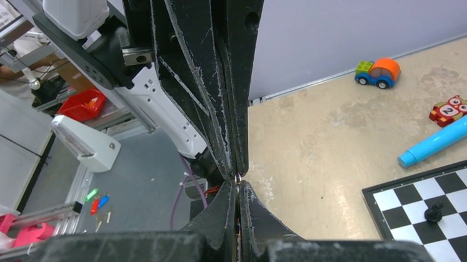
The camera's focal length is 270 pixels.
If this image were displayed mirrored, would the owl block seen at [451, 109] show up on the right or left half?
1: right 2: left
=> 2
Facing the camera, which way do I nudge the owl block seen at [451, 109] so it gets nearer the toy car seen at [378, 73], my right or left?
1: left 2: right
=> 2
If the board seen at [461, 185] were slid sideways to the farther side edge of the photo, which edge would it reach, left or right?
1: right 2: left
=> 2
